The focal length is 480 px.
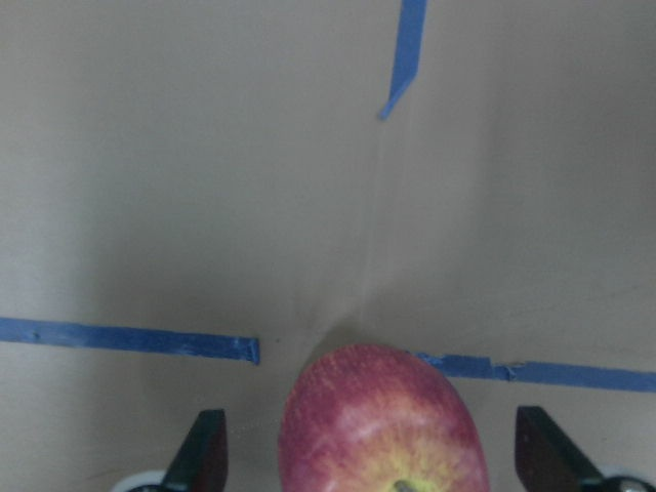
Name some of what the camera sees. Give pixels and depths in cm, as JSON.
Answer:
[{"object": "red apple", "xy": [380, 426], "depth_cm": 15.0}]

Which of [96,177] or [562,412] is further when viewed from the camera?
[562,412]

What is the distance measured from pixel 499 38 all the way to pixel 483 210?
0.210 feet

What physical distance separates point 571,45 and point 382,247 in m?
0.10

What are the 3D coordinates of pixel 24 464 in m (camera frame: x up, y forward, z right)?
(-0.089, 0.194, -0.127)

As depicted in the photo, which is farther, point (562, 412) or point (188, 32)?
point (562, 412)

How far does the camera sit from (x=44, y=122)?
17.3 cm

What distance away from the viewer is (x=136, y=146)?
179 millimetres

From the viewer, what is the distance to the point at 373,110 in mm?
179

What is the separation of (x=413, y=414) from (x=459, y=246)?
0.07 m

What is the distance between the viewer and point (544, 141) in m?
0.18

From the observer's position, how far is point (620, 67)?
0.598 ft

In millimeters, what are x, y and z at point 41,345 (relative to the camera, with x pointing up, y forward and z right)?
(-39, 189, -117)

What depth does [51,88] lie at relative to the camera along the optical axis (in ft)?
0.56

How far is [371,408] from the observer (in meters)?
0.15

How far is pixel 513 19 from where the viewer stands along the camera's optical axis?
0.18 m

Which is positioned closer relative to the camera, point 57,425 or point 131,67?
point 131,67

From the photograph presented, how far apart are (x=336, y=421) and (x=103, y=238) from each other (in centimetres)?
11.2
